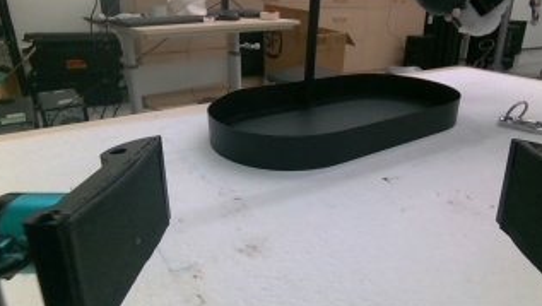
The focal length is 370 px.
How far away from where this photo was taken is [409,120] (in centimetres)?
33.8

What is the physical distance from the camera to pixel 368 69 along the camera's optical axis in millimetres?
3289

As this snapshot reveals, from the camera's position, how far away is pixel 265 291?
0.607ft

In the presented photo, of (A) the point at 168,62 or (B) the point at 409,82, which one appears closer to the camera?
(B) the point at 409,82

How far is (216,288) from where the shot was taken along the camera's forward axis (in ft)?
0.616

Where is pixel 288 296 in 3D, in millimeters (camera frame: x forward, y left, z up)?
(182, -9, -69)

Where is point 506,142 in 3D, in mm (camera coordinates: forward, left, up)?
(351, -234, 10)

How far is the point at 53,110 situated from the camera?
1499 mm

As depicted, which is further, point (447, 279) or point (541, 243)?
point (447, 279)

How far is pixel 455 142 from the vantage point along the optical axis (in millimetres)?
352

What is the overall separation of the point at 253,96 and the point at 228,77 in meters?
1.796

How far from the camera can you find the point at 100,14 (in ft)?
5.451

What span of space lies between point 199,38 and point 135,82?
545 millimetres

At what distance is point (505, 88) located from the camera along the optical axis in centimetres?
54.9

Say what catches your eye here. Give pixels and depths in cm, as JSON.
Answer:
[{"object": "tray", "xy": [318, 149], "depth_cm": 29.7}]

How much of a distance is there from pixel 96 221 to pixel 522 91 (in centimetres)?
62.5

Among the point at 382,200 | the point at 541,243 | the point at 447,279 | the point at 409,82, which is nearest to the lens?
the point at 541,243

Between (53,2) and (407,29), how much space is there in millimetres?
2836
